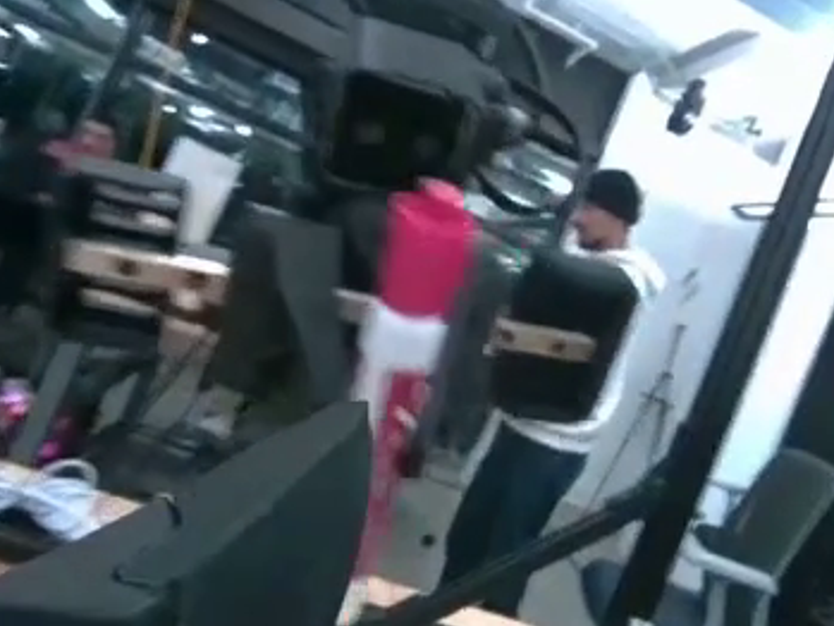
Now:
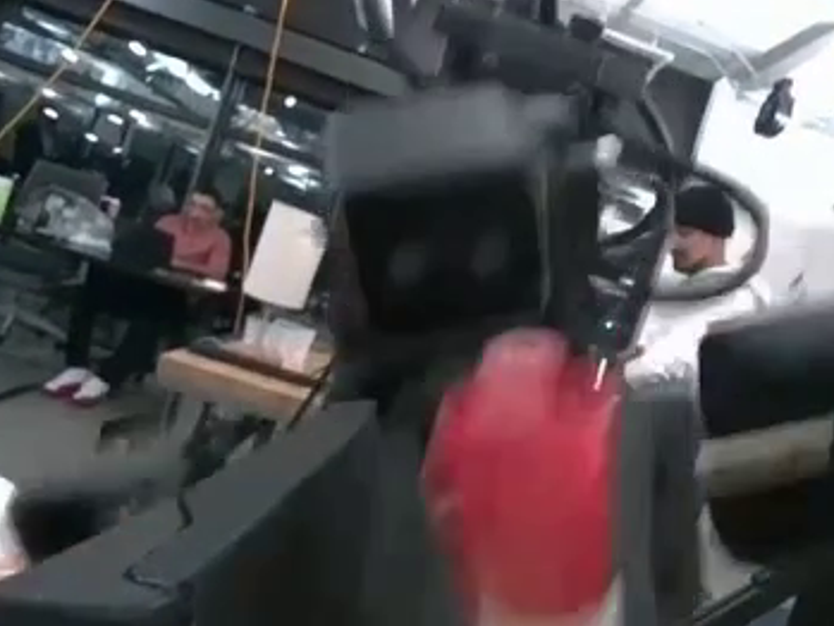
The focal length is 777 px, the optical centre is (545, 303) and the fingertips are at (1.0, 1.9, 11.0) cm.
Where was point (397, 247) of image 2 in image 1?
[360, 121]
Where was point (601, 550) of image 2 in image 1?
[450, 298]
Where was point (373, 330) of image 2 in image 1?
[329, 171]
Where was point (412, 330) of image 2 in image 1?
[354, 180]
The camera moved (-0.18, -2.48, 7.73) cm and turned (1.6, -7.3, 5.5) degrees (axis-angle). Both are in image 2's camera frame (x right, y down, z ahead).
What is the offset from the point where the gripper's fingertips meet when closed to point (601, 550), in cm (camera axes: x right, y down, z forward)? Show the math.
In image 1: (450, 298)
Lens distortion: small
With the camera's turn undone = (450, 298) rotated by (-1.6, 7.3, -5.5) degrees = (550, 324)
Shift in y = 324 - 550 = -226 px
Pixels from centre = 324 - 303 = 21 px
Depth = (focal length × move down - pixels from centre × move ahead) / shift = (777 × (-2.48) - 21 × 7.73) / (-226) = (-1926.96 - 162.33) / (-226) = -2089.29 / (-226) = 9.2 cm
Right of the camera = (x - centre x) × depth / focal length = (601 - 545) × 9.2 / 777 = 0.7 cm
Down from the camera = (y - centre y) × depth / focal length = (550 - 303) × 9.2 / 777 = 2.9 cm
Offset = (right, down, depth) - fingertips = (0.7, 2.9, 9.2) - (1.0, 1.9, 11.0) = (-0.3, 1.0, -1.8) cm
Between the fingers? yes
